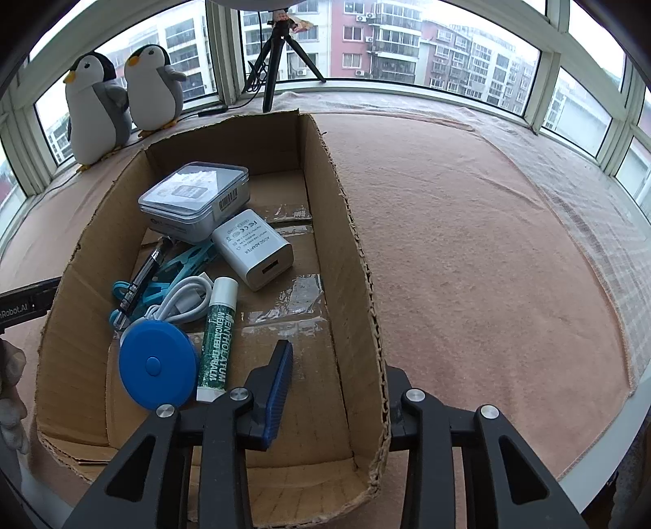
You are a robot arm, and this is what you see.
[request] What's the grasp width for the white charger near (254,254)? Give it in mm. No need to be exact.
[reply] 36
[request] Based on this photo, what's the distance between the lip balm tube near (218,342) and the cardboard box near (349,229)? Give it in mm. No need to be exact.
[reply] 84
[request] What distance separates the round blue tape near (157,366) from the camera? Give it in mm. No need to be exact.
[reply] 104
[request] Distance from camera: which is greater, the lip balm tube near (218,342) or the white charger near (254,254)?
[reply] white charger
